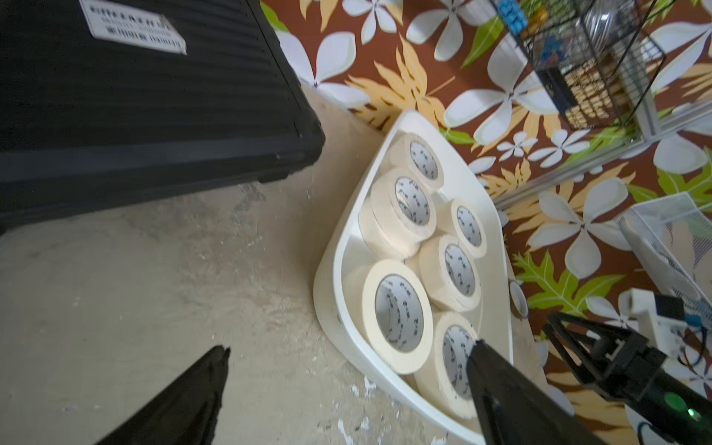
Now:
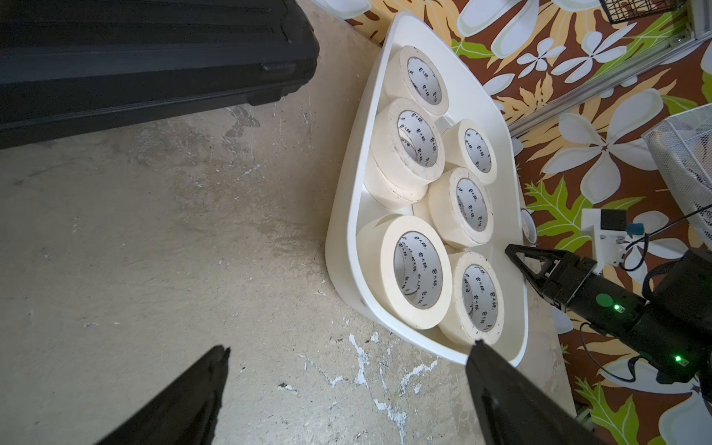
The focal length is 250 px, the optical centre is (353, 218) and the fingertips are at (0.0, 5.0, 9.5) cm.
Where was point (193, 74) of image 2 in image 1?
[215, 162]
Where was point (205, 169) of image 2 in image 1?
[210, 242]
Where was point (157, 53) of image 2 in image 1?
[187, 147]
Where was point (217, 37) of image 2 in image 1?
[239, 132]
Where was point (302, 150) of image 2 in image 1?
[302, 223]
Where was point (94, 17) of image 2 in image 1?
[138, 121]
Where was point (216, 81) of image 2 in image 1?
[233, 166]
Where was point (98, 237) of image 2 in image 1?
[97, 310]
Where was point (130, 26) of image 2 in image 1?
[167, 127]
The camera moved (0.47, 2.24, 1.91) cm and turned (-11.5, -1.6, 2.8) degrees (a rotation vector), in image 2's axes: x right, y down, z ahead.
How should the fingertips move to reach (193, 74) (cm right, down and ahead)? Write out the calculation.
Same point in image 1: (215, 162)
Lens distortion: small, but non-square pixels can throw off triangulation
Estimated depth ~ 20.2 cm
Right of the camera ~ -13.0 cm
Down from the camera ~ -10.9 cm
From the fingertips = (right, down, depth) - fingertips = (-13.0, -10.9, 20.2) - (0.0, 5.0, 9.5) = (-13.0, -15.9, 10.7) cm
Between the fingers? no
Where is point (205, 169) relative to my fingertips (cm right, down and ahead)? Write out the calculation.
Same point in image 1: (210, 242)
Lens distortion: small, but non-square pixels can throw off triangulation
Estimated depth ~ 24.8 cm
Right of the camera ~ -14.7 cm
Down from the camera ~ -4.5 cm
From the fingertips = (right, down, depth) - fingertips = (-14.7, -4.5, 24.8) - (0.0, 5.0, 9.5) = (-14.7, -9.5, 15.3) cm
Between the fingers? no
